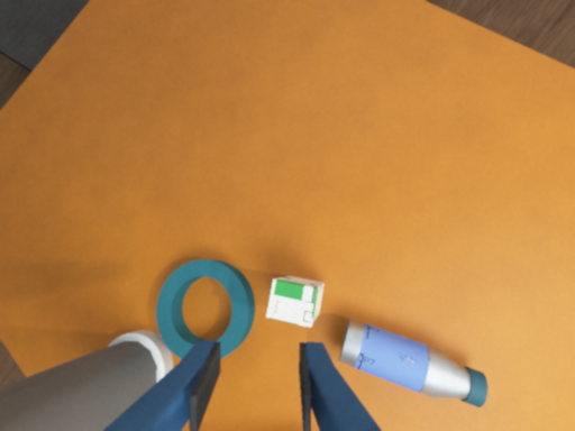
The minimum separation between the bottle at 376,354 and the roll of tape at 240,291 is 10 centimetres.
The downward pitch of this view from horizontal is 75 deg.
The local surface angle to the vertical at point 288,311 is 90 deg.
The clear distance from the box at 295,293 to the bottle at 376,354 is 3 centimetres.
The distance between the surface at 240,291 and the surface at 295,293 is 9 centimetres.
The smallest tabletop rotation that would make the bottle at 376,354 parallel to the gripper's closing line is 16 deg.
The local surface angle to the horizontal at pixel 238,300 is 0 deg.
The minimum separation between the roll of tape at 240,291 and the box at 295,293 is 4 centimetres.
